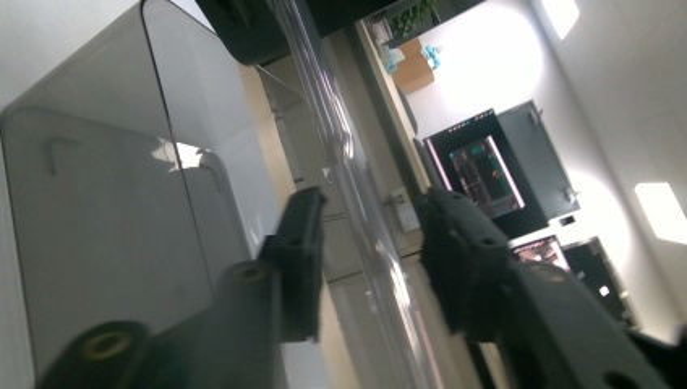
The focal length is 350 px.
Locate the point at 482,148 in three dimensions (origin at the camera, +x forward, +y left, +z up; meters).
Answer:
(1.661, -0.658, 0.215)

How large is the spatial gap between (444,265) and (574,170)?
4.104 m

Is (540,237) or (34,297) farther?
(540,237)

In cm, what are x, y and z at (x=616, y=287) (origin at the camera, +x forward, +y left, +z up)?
(331.1, -259.5, -89.2)

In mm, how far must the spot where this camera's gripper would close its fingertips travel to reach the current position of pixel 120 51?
120

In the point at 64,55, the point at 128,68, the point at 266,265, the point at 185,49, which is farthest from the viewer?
the point at 64,55

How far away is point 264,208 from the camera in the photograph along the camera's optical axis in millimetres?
351

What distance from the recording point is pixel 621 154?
126.22 inches

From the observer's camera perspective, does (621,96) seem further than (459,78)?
No

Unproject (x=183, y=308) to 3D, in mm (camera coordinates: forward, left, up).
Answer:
(221, 100, -72)

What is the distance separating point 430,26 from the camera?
4335 mm

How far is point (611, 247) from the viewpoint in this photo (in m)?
3.365

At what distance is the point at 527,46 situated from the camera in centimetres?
367.0

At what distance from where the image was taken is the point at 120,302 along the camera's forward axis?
186mm

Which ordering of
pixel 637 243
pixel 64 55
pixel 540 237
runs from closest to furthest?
pixel 64 55, pixel 540 237, pixel 637 243

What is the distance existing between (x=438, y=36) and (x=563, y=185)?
2.094m

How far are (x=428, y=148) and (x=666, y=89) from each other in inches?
79.99

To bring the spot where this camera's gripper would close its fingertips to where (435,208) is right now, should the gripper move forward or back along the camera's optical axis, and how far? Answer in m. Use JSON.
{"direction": "back", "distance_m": 0.020}

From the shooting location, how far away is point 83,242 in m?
0.180

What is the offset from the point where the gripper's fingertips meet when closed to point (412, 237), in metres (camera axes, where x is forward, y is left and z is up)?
(1.284, -0.267, -0.167)

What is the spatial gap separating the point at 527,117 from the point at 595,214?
1.160 m

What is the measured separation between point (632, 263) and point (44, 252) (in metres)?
4.309

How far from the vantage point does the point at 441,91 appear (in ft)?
12.890

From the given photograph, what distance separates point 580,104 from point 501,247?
4.245 m

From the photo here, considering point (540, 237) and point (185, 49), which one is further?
point (540, 237)

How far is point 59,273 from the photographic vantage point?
0.163 metres

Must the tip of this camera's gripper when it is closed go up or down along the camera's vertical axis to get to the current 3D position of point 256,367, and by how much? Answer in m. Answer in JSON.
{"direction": "down", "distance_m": 0.017}
